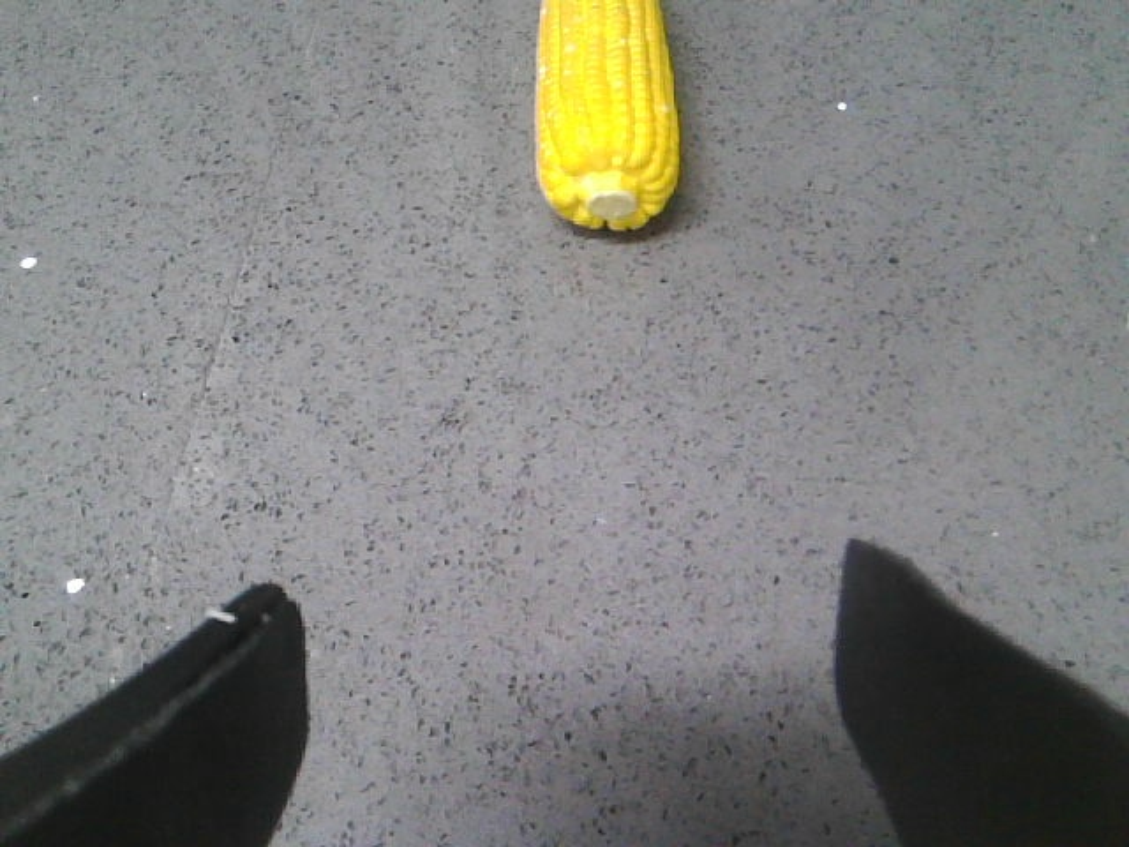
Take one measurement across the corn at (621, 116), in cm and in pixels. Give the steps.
Real span ~ 5.1 cm
Opposite edges: (535, 116), (680, 116)
Span in pixels = 680 - 535 = 145 px
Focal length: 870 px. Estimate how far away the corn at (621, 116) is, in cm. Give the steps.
Depth = focal length * real span / span in pixels = 870 * 5.1 / 145 = 30.6 cm
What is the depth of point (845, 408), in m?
0.284
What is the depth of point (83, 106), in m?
0.362
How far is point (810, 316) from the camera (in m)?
0.303
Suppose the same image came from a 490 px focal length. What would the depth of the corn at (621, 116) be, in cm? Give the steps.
Depth = focal length * real span / span in pixels = 490 * 5.1 / 145 = 17.2 cm
